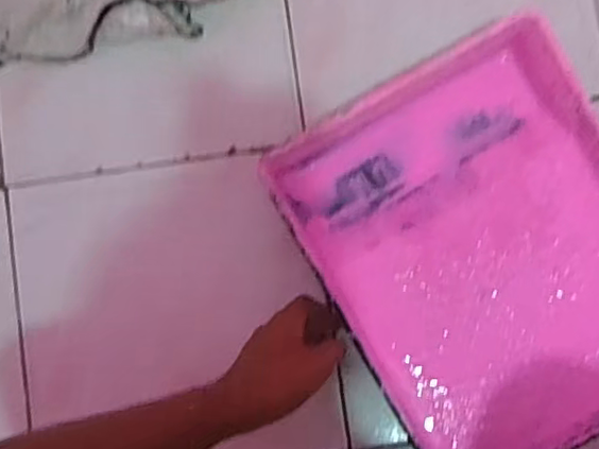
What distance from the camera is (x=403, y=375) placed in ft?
1.954

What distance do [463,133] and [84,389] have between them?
436 mm

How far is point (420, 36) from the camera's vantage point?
68.2 cm

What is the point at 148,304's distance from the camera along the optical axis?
0.660 m

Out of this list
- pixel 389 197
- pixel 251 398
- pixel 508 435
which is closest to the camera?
pixel 251 398

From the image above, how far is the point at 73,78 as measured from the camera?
709 millimetres

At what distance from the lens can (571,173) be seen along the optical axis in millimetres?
606

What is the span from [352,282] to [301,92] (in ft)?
0.655

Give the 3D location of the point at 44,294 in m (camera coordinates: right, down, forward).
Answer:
(-0.247, 0.069, 0.666)

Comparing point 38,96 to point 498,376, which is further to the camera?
point 38,96

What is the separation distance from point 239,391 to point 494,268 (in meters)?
0.270

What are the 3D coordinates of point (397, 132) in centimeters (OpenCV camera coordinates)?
(9.5, -8.8, 65.8)

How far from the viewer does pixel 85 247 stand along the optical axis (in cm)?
67.1

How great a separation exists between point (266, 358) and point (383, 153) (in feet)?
0.848

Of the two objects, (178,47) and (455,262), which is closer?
(455,262)

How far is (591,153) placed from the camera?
23.63 inches

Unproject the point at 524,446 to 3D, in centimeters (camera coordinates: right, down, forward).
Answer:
(19.9, 19.7, 57.7)

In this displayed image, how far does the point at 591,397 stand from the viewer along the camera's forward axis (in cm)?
57.9

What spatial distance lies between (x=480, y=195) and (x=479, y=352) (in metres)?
0.144

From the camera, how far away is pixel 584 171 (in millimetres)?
602

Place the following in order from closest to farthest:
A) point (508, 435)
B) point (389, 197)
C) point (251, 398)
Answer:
1. point (251, 398)
2. point (508, 435)
3. point (389, 197)

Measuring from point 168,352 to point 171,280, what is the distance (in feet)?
0.230
